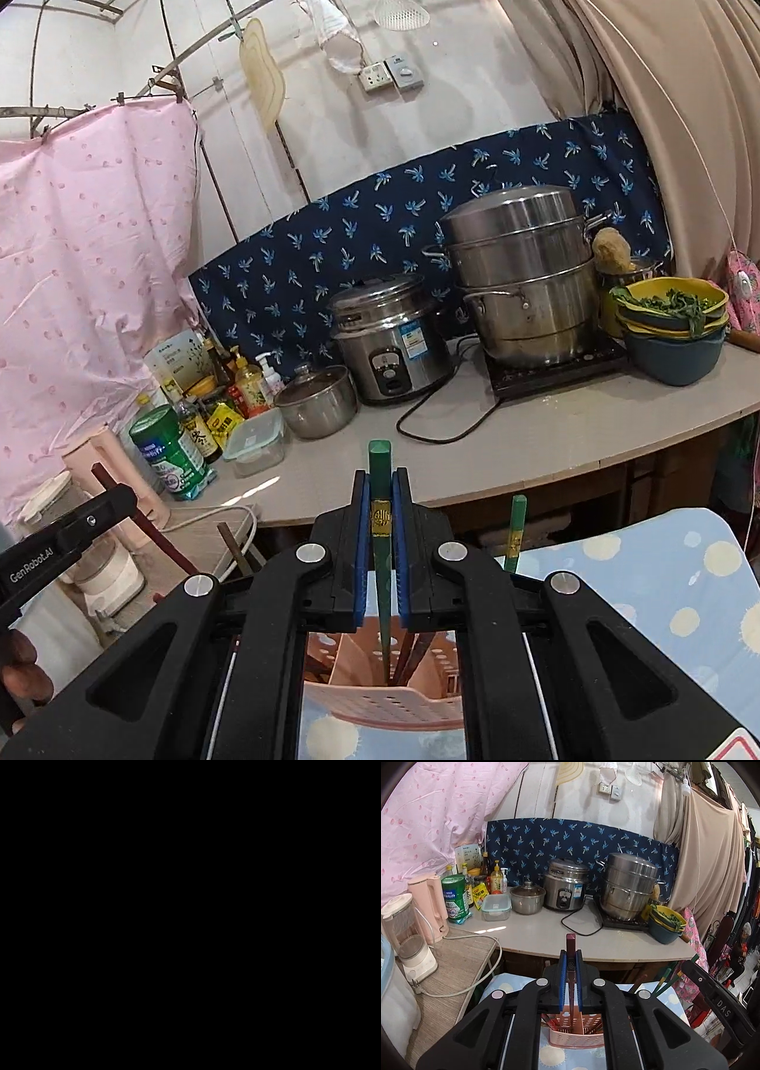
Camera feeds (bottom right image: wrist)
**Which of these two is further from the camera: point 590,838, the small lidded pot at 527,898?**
Point 590,838 is further away.

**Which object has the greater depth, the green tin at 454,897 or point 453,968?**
The green tin at 454,897, I'd say.

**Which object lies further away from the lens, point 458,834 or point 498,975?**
Point 458,834 is further.

